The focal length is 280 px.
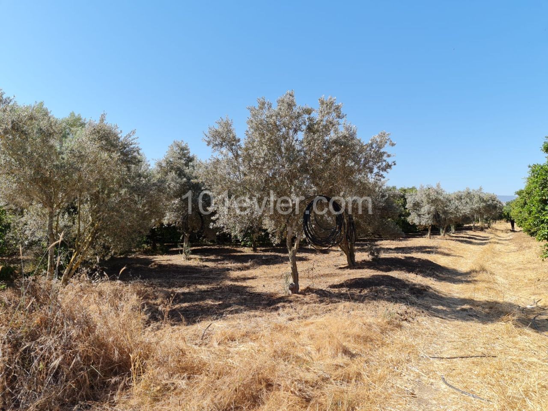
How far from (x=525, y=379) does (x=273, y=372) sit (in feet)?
11.9

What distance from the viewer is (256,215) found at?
8.73 meters

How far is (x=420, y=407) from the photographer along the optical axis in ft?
11.7

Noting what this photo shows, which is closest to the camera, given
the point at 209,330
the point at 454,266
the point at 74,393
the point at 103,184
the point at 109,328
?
the point at 74,393

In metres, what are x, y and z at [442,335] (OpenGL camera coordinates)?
(3.55, -2.75, -6.02)

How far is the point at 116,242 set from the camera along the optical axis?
10297mm

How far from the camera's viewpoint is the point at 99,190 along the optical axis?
932cm

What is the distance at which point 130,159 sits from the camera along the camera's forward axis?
1135cm

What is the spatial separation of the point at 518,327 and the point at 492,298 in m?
3.02

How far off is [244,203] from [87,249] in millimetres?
5938

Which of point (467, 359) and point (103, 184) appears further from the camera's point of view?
point (103, 184)

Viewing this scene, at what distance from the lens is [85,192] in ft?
27.8

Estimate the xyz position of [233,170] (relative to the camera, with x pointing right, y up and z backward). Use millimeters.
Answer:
(-1370, 1169, -9531)

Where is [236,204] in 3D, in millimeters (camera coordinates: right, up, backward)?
(-1188, 34, -8914)

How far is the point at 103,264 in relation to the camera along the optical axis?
14.4 meters

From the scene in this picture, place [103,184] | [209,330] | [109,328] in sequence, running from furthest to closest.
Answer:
[103,184]
[209,330]
[109,328]

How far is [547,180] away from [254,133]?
1159cm

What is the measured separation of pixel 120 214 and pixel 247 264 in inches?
335

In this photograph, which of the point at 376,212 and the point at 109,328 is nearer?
the point at 109,328

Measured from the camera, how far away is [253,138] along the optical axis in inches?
341

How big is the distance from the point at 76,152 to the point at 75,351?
6458 millimetres

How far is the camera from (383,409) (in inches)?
136
